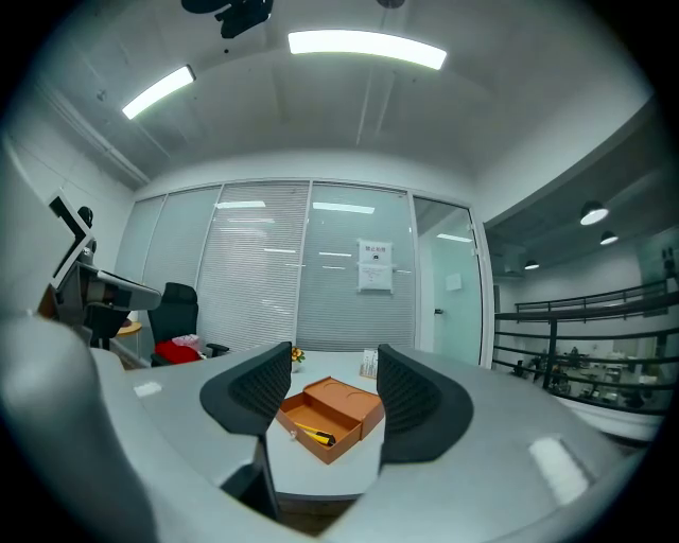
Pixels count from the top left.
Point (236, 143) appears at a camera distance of 166.4 cm.
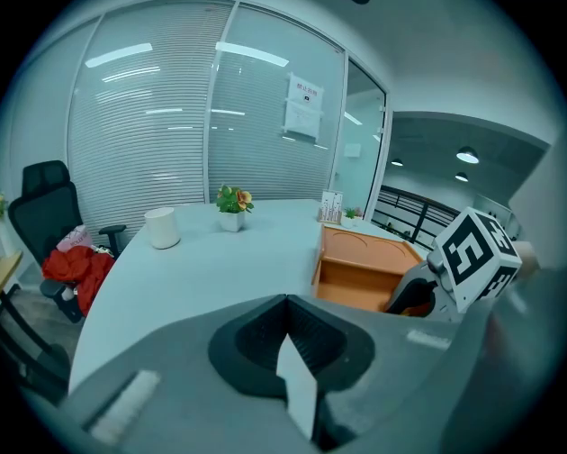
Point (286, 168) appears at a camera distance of 101.7 cm.
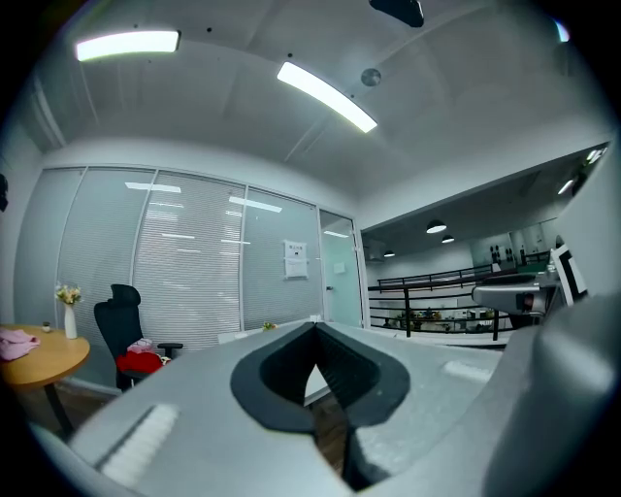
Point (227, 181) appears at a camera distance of 147.9 cm.
